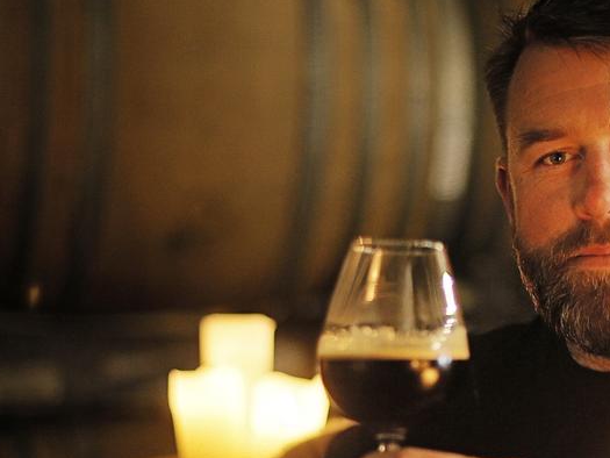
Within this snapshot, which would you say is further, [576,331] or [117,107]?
[117,107]

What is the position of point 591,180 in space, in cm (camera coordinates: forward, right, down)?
(114, 24, -4)

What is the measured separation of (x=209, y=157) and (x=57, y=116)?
13.0 inches

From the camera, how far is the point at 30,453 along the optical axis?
3102mm

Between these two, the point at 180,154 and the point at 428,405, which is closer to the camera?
the point at 428,405

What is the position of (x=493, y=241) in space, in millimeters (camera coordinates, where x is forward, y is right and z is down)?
(3516, 475, 31)

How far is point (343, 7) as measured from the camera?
3.21 meters

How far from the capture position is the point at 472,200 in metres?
3.46

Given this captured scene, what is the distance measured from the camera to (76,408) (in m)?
3.23

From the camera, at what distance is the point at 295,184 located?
319cm

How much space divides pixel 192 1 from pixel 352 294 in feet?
6.48

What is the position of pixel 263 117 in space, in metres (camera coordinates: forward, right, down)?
(3.11, -0.09, -0.24)

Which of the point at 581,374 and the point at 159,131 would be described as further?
the point at 159,131

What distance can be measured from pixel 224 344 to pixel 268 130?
94 centimetres

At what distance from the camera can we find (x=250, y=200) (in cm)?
317

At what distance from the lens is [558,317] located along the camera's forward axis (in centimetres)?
124

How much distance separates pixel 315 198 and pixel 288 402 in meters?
1.26

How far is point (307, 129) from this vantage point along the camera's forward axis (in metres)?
3.16

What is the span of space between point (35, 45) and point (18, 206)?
35cm

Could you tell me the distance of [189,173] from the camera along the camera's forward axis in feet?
10.2

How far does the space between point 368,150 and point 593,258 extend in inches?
82.1
